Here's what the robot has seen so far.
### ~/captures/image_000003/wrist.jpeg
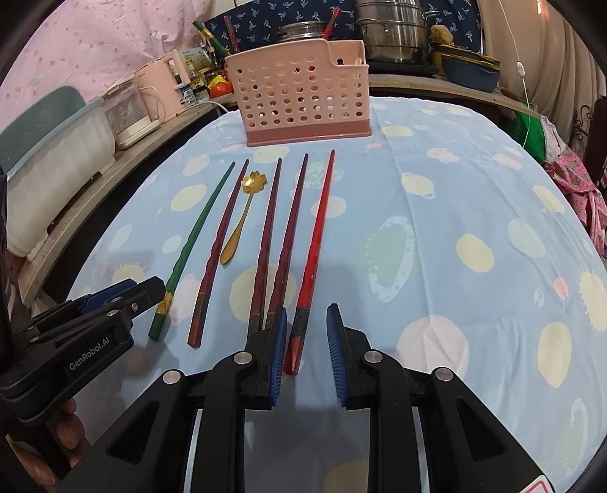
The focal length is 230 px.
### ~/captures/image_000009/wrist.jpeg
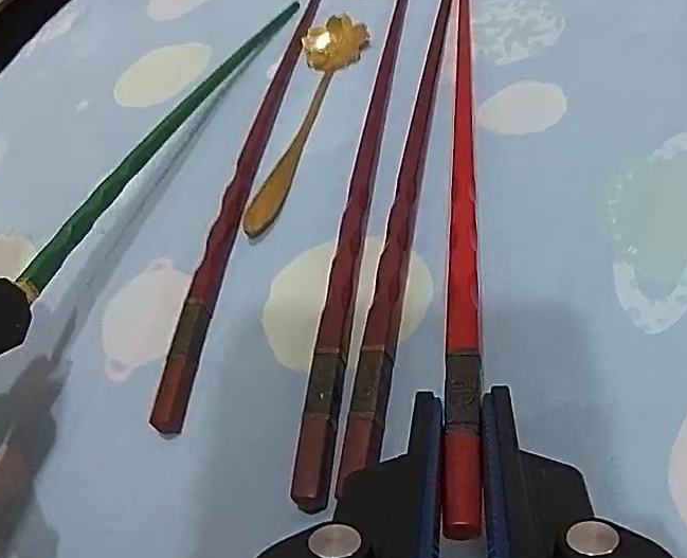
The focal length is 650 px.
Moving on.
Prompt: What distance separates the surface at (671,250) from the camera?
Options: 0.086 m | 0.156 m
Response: 0.156 m

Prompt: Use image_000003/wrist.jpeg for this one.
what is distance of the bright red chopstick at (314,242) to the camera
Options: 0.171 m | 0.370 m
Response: 0.171 m

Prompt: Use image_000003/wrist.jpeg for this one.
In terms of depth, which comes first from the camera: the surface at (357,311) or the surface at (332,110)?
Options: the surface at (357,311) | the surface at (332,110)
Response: the surface at (357,311)

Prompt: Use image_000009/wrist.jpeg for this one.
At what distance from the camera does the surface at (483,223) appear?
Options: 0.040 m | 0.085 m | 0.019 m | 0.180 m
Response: 0.180 m

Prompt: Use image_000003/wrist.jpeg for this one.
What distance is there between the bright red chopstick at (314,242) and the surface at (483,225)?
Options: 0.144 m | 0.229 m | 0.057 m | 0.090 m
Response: 0.144 m

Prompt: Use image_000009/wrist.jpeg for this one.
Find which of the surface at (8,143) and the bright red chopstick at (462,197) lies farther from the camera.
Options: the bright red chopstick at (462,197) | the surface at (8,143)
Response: the surface at (8,143)

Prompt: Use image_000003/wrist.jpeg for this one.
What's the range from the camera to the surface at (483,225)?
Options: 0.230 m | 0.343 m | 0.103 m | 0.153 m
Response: 0.153 m

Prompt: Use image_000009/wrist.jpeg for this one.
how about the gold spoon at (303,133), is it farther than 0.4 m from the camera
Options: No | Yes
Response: No

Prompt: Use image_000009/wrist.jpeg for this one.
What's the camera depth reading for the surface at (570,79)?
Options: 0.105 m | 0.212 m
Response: 0.212 m

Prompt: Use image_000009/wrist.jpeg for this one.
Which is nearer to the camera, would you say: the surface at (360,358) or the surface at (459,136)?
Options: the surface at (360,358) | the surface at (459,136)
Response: the surface at (360,358)

